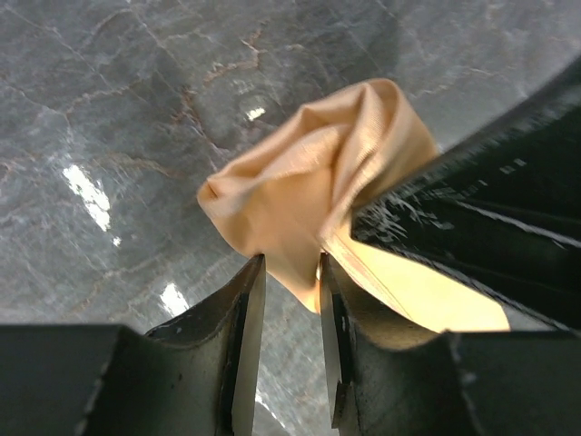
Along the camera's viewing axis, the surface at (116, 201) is 13.4 cm out.
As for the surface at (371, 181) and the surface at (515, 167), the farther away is the surface at (371, 181).
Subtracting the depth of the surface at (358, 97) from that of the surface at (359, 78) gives 2.3 cm.
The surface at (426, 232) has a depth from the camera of 11.4 cm.
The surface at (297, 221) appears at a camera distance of 13.6 cm.
